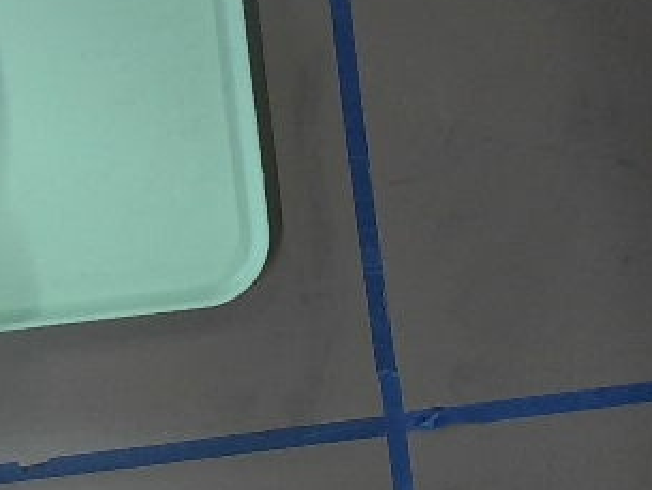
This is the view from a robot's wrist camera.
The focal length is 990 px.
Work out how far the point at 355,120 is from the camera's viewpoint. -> 50.4 cm
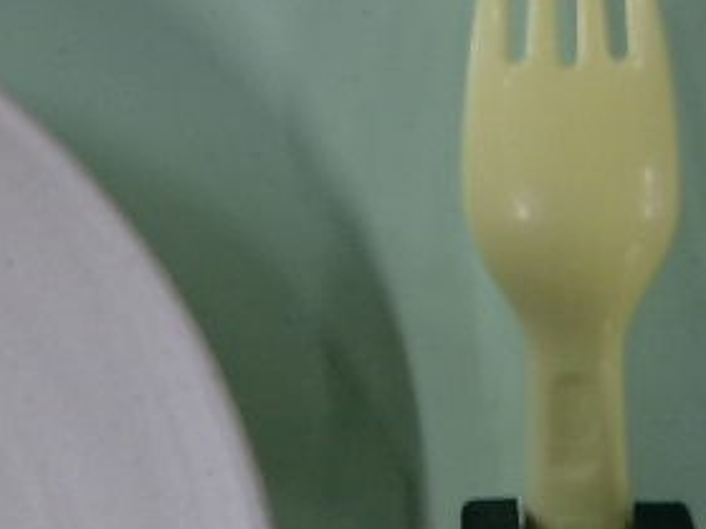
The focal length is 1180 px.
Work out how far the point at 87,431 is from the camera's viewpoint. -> 18.8 cm
